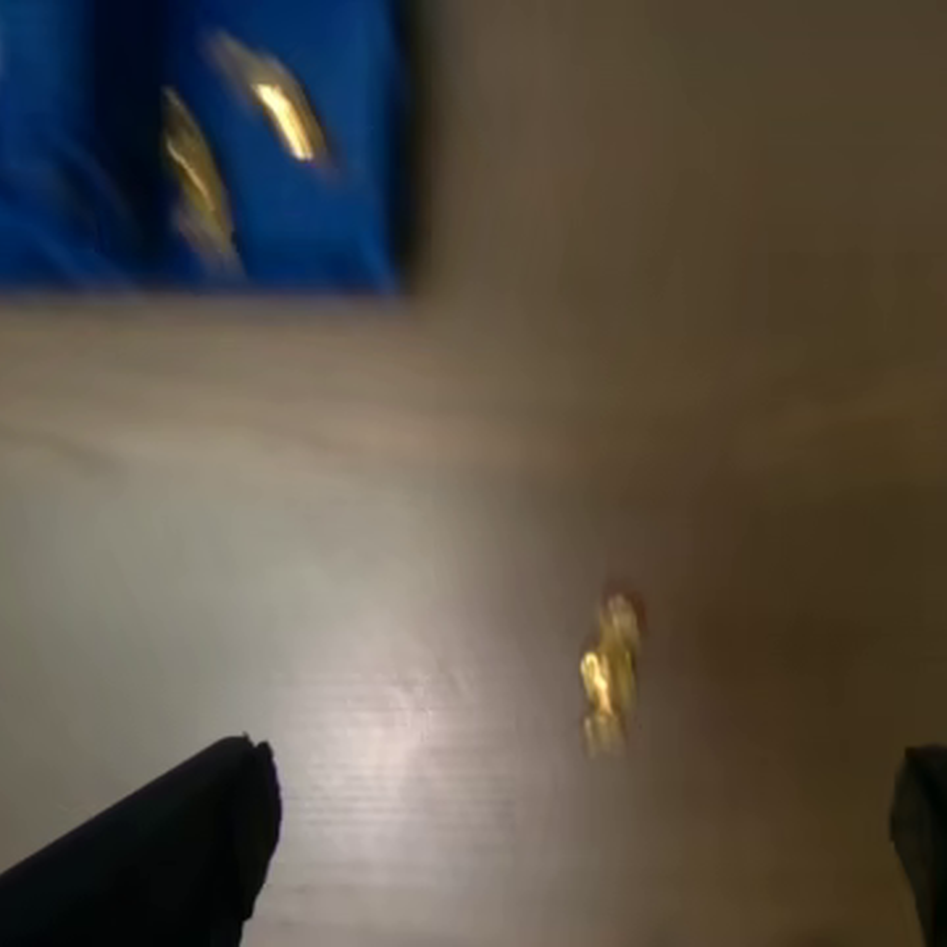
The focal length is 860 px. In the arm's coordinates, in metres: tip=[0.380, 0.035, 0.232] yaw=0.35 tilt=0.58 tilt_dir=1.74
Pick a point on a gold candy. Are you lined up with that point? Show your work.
Gold candy: pixel (608, 661)
Where the gripper would land: (529, 603)
Gap right in the image ≈ 0.032 m
Gap up in the image ≈ -0.023 m
Image right, in the arm's axes = (cos(yaw), sin(yaw)) = (cos(0.35), sin(0.35)) = (0.939, 0.343)
Image up, in the arm's axes = (-sin(yaw), cos(yaw)) = (-0.343, 0.939)
Move = gap right × image right + gap up × image up = 0.032 × (0.939, 0.343) + (-0.023) × (-0.343, 0.939) = (0.038, -0.011) m
Target = tip + move = (0.380, 0.035) + (0.038, -0.011) = (0.418, 0.024) m
Distance to move = √(0.038² + (-0.011)²) = 0.040 m
Lined up (within 0.02 m)? 0.040 ≥ 0.02, so no
